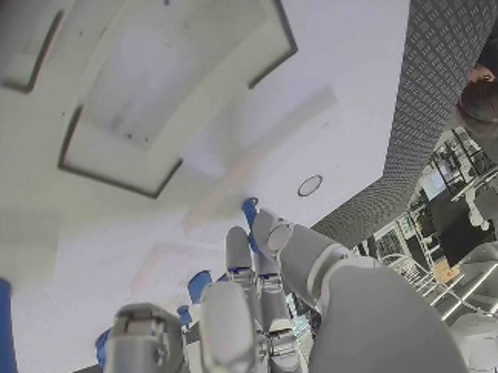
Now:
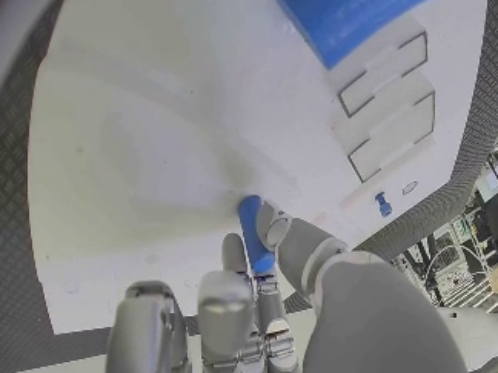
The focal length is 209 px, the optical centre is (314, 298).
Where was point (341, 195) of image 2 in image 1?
[175, 217]
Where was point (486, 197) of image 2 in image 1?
[431, 195]
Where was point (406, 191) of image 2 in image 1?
[309, 192]
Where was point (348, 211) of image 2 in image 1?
[205, 234]
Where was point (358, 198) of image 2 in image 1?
[215, 215]
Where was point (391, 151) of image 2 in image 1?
[203, 120]
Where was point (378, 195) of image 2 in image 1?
[251, 205]
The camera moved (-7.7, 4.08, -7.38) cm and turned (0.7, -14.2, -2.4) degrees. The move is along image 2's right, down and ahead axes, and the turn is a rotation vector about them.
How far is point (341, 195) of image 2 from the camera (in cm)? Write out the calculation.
Match in image 1: (175, 217)
Lens distortion: too large to triangulate
Depth by eye ≈ 19.0 cm
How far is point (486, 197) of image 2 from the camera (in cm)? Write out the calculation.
Match in image 1: (431, 195)
Lens distortion: too large to triangulate
Depth by eye ≈ 196.1 cm
